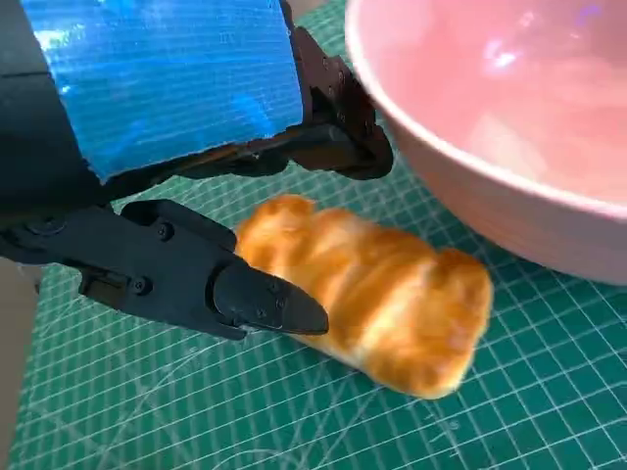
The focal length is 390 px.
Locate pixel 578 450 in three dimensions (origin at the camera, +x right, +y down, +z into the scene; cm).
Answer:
(9.5, 7.6, 13.6)

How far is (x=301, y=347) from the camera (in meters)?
0.190

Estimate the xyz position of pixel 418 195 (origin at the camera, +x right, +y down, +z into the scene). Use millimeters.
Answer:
(60, -24, 216)

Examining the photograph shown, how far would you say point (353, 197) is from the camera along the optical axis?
23.0 cm

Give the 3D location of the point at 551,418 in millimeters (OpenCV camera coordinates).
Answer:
(90, 68, 143)

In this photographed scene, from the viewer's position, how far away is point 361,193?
23.0cm

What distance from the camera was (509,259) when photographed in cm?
18.0

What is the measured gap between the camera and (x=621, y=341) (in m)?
0.149

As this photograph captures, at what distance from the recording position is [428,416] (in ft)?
0.511

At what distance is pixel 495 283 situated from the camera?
0.176 meters

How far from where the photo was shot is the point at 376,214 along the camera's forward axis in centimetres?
21.8

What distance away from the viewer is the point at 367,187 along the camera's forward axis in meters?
0.231
